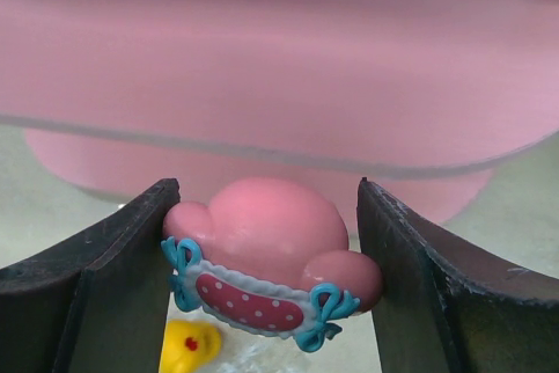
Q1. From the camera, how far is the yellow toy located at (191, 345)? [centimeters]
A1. 28.3

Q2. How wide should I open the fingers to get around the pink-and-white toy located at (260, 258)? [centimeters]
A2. 3.6

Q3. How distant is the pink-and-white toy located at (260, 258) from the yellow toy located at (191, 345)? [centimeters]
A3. 21.6

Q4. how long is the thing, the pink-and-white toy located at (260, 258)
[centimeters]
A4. 5.5

